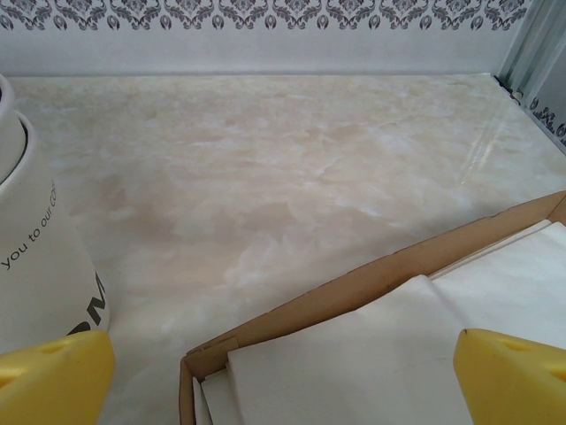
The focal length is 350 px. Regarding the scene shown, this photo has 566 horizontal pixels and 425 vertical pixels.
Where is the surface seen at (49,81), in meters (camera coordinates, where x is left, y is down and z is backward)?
(0.260, -0.150, -0.382)

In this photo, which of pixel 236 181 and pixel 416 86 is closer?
pixel 236 181

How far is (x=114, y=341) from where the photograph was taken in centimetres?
18.3

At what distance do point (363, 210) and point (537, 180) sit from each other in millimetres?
149

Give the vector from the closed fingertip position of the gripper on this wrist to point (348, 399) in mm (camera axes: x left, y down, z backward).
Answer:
(-23, 33, -35)

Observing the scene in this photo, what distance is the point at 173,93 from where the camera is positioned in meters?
0.36

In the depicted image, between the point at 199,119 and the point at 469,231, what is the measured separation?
10.05 inches

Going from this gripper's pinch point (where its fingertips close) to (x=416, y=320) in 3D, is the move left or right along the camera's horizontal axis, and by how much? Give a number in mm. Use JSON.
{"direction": "right", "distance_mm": 57}

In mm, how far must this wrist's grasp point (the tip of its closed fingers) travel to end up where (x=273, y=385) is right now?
47

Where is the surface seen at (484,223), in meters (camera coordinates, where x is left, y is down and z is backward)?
(-0.099, 0.004, -0.170)

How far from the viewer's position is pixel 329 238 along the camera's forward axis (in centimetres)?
23.2

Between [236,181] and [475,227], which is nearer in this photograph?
[475,227]

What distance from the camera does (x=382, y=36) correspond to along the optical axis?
0.41m

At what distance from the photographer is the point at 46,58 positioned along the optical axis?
0.41 metres

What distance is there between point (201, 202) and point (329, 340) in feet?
0.49

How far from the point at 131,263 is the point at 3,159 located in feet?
0.41

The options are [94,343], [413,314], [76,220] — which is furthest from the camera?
[76,220]

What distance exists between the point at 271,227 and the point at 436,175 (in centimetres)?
14.2

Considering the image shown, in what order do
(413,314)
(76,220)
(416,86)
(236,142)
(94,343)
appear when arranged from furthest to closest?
1. (416,86)
2. (236,142)
3. (76,220)
4. (413,314)
5. (94,343)

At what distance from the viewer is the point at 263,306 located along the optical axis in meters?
0.20

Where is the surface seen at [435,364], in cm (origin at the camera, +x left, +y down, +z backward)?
(-6.0, 5.9, -13.7)

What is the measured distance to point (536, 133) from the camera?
1.053ft

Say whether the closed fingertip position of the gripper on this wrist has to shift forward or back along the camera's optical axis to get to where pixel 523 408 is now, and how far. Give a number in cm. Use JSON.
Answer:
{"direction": "back", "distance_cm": 2.4}

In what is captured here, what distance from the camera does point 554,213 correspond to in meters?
0.19

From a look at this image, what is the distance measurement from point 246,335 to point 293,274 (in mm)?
83

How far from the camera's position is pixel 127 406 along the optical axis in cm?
16.1

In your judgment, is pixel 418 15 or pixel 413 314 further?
pixel 418 15
